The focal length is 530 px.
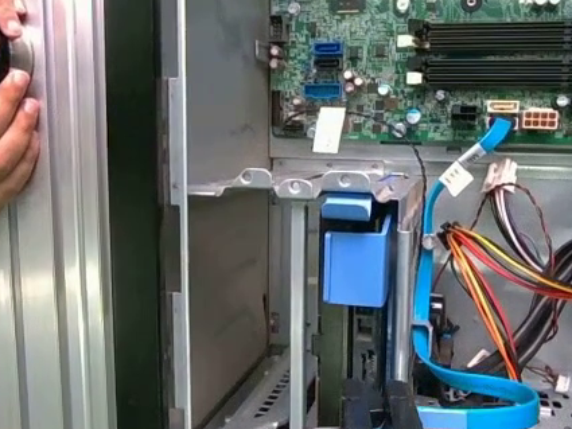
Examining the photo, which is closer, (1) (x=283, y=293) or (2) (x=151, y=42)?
(2) (x=151, y=42)

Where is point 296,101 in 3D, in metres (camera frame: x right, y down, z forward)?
(0.007, -0.068, 0.318)

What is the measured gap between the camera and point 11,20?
38.5 centimetres

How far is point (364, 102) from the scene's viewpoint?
12.44 inches

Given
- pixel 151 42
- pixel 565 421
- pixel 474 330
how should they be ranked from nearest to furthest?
pixel 151 42 < pixel 565 421 < pixel 474 330

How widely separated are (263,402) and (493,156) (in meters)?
0.19

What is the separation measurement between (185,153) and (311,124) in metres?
0.15

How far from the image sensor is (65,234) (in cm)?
41.6

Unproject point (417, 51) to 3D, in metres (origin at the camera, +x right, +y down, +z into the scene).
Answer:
(0.076, -0.094, 0.298)

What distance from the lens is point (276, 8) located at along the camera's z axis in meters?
0.32

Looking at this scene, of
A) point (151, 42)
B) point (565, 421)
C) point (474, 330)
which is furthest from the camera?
point (474, 330)

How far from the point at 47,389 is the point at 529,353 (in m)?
0.36

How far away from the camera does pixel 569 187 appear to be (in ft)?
0.97

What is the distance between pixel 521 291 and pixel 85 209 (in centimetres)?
31.0

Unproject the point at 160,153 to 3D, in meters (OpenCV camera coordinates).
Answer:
(-0.043, -0.021, 0.189)

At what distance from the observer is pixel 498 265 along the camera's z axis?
24.9 cm

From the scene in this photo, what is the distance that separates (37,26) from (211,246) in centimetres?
24.4

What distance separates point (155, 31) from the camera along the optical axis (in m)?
0.18

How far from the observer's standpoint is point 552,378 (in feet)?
1.04

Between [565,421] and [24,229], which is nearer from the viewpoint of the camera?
[565,421]

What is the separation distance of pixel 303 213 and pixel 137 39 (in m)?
0.08

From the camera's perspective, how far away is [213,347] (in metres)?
0.27

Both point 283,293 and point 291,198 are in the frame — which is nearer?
point 291,198
